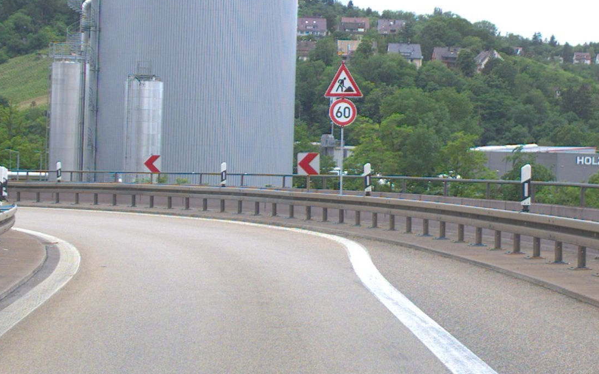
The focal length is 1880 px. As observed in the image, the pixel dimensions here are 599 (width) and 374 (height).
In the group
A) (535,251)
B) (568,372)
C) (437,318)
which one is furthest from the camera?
(535,251)

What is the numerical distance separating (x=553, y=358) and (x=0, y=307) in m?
6.08

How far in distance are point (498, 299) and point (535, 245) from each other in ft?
24.5

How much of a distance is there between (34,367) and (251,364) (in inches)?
62.5

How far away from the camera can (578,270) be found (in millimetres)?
23994

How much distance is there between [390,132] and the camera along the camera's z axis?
40802 mm

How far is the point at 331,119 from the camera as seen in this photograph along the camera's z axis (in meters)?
40.8

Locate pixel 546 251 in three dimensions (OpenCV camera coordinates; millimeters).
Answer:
(3750, 979, 28608)

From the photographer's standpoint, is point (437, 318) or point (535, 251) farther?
point (535, 251)

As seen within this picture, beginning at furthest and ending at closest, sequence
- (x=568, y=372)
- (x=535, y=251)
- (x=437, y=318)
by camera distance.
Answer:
(x=535, y=251)
(x=437, y=318)
(x=568, y=372)

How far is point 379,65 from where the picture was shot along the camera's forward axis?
1610 inches

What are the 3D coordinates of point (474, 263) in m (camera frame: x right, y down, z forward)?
(2.50, 1.09, 26.95)

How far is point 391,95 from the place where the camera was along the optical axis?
4070 cm

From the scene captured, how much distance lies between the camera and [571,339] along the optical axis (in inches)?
625

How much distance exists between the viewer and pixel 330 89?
134ft

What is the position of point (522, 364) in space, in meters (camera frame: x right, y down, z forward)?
(1.66, 1.32, 14.01)

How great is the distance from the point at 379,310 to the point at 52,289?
14.9ft

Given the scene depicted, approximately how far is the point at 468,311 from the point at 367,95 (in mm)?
22404

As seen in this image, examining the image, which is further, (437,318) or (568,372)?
(437,318)

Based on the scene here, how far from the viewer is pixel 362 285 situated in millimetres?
22593

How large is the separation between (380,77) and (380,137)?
4.33ft

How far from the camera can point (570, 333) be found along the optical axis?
646 inches
